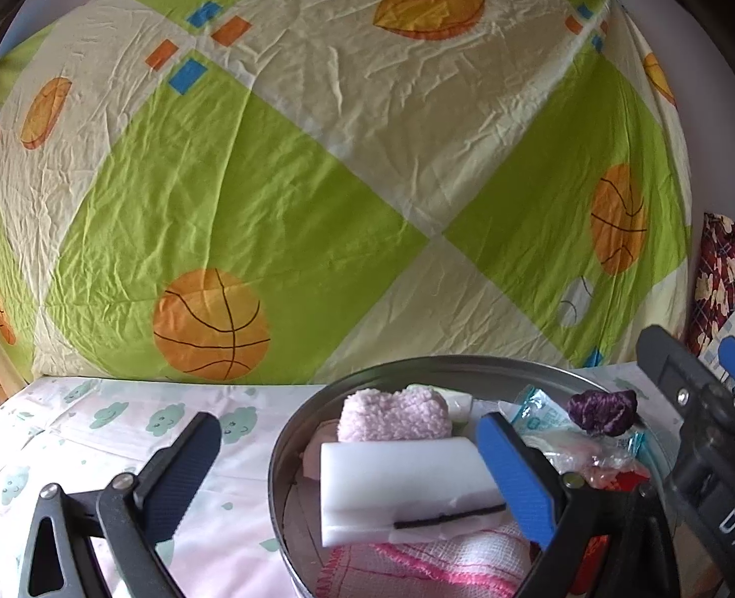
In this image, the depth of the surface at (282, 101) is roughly twenty-five centimetres.
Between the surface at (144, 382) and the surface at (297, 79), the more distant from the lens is the surface at (144, 382).
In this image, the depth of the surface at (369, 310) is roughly thirty-four centimetres.
